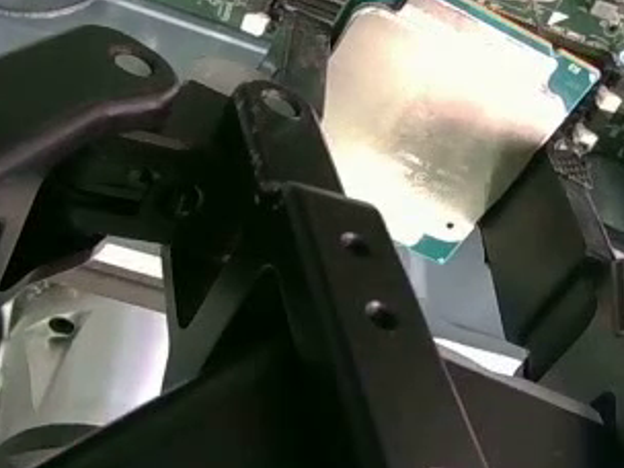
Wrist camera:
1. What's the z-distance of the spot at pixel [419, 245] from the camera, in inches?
6.2 inches.
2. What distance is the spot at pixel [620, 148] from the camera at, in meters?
0.357 meters.
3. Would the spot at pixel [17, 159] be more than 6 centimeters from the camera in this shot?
Yes.
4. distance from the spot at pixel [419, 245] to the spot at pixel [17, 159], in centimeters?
9.0 centimeters.
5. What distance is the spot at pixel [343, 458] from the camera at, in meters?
0.069 meters.
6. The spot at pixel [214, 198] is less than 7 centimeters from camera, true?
No.
